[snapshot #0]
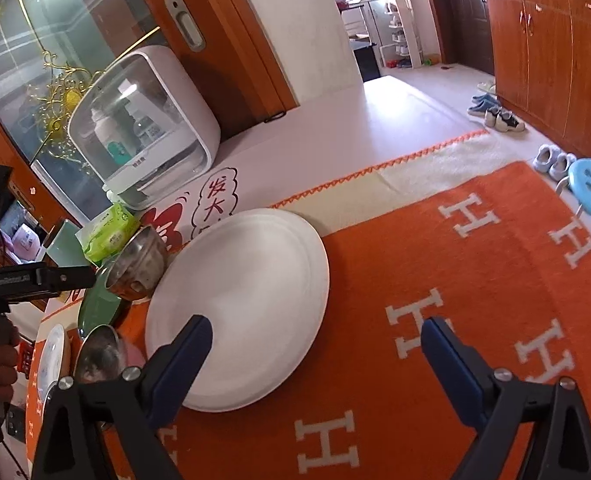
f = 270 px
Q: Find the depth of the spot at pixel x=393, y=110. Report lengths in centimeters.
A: That's 38.0 cm.
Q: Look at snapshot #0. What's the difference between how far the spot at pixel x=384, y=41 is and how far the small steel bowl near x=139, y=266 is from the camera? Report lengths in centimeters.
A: That's about 194.5 cm.
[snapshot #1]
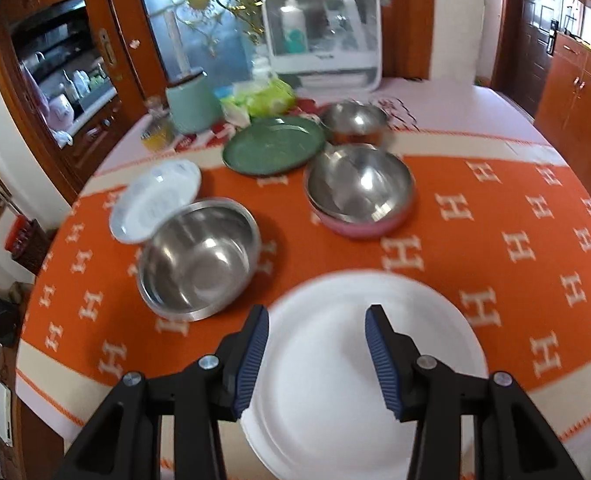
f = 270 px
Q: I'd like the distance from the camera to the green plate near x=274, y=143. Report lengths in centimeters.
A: The green plate near x=274, y=143 sits about 44.7 cm away.
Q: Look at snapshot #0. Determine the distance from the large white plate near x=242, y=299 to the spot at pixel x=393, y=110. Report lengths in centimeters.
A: About 36.5 cm, straight-line.
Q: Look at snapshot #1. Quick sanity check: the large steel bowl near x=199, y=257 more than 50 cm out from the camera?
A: No.
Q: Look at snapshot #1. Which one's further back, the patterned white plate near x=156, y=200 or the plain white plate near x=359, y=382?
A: It's the patterned white plate.
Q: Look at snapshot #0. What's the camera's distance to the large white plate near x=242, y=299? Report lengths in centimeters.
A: Maybe 26.1 cm.
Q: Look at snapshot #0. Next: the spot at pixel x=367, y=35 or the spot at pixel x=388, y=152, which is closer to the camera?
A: The spot at pixel x=388, y=152, by the look of it.
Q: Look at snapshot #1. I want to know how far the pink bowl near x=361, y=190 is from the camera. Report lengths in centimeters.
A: That's 30.6 cm.
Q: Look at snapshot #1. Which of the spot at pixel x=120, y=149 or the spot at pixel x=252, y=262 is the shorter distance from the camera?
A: Pretty sure it's the spot at pixel x=252, y=262.
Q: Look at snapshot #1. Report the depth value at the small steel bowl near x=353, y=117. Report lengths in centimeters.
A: It's 40.4 cm away.
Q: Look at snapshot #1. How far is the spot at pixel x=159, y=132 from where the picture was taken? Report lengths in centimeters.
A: Estimated at 49.8 cm.
